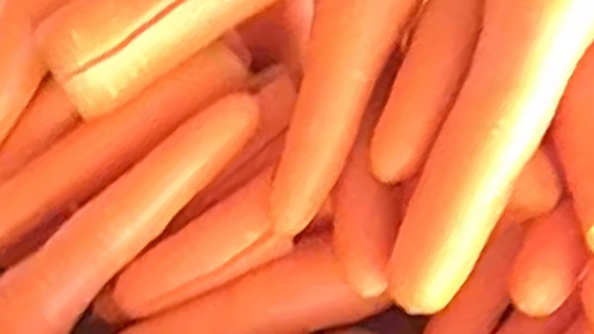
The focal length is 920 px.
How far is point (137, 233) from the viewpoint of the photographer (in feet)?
1.726

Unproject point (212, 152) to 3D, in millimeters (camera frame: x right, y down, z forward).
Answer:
(-49, -8, 530)

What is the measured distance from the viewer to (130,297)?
52.6 centimetres

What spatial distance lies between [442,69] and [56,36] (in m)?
0.214

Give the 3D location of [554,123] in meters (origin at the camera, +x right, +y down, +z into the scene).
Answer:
(0.134, -0.023, 0.484)

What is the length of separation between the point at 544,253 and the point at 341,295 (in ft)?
0.392

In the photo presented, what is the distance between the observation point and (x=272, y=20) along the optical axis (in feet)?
2.251

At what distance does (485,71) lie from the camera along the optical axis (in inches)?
19.00

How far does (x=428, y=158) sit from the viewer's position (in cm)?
48.0

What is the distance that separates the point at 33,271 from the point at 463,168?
24.4 cm

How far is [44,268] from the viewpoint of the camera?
0.517 m

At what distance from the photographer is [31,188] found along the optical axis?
1.806 feet

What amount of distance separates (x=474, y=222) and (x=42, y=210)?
0.256 meters

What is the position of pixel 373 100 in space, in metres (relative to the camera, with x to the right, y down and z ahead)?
(0.042, -0.037, 0.513)

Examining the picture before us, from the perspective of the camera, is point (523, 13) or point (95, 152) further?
point (95, 152)

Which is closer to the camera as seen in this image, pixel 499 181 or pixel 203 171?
pixel 499 181

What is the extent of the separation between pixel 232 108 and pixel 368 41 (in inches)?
3.43

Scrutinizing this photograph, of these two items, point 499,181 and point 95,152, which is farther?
point 95,152

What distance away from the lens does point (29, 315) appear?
51.4 centimetres

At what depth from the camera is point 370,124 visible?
510 millimetres

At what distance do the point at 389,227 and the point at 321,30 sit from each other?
121mm
